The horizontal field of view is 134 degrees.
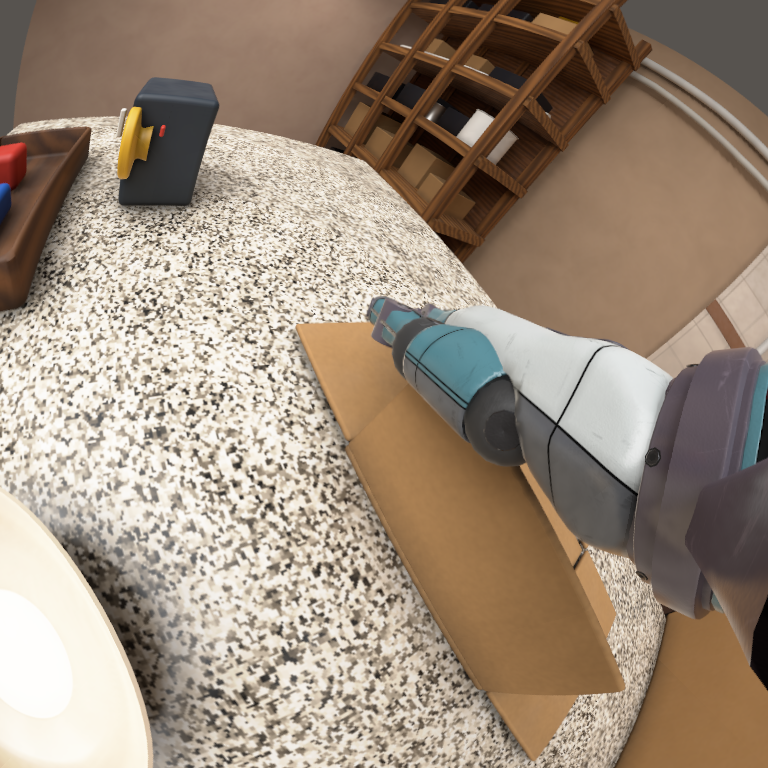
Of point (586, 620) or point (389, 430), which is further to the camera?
point (389, 430)

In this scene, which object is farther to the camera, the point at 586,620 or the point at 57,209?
the point at 57,209

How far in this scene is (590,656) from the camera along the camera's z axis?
3.99 inches

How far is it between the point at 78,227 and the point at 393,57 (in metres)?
3.133

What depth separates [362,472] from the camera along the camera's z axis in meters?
0.220

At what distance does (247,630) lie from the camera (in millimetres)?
130

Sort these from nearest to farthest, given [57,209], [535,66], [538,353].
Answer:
[538,353]
[57,209]
[535,66]

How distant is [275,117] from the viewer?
2.072 m

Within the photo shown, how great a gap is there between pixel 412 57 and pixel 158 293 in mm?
2564

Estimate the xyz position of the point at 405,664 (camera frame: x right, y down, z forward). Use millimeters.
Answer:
(14, 180, 156)

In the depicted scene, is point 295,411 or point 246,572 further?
point 295,411

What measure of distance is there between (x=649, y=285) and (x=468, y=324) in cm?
211.4

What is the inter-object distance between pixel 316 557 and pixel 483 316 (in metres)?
0.163

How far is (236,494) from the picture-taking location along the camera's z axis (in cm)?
17.4

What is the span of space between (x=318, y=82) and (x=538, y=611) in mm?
3302

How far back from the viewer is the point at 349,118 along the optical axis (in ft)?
7.821

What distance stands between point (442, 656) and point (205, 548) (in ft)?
0.563

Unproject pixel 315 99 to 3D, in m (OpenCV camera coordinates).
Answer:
(-0.601, -2.496, 2.069)

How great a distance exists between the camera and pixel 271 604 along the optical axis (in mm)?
146

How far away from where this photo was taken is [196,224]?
0.284 meters

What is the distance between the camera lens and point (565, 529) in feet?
0.997

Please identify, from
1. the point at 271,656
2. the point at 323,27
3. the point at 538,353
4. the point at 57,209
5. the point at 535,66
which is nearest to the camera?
the point at 538,353

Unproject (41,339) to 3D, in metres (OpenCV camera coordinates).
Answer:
(-0.242, -0.031, 0.139)
